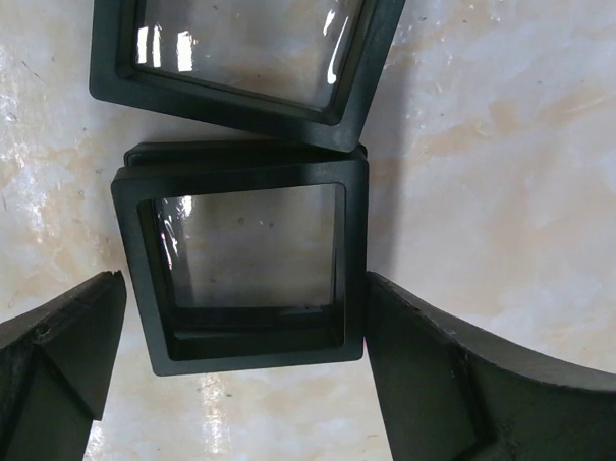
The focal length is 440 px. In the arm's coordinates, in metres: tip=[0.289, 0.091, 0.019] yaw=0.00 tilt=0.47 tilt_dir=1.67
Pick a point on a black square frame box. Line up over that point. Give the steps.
Black square frame box: at (249, 257)
Going straight down, the gripper lands at: (239, 272)
Offset right in the image ≈ 0.004 m
Offset up in the image ≈ 0.006 m
Image right, in the arm's axes = (cos(yaw), sin(yaw)) = (cos(0.00), sin(0.00)) = (1.000, 0.000)
Image up, in the arm's axes = (-sin(yaw), cos(yaw)) = (0.000, 1.000)
Move = offset right * image right + offset up * image up = 0.004 * (1.000, 0.000) + 0.006 * (0.000, 1.000) = (0.004, 0.006) m
New position = tip + move = (0.289, 0.091) + (0.004, 0.006) = (0.293, 0.097) m
Length of the move = sqrt(0.004^2 + 0.006^2) = 0.007 m
Lined up to begin with (within 0.02 m)? 0.007 < 0.02, so yes
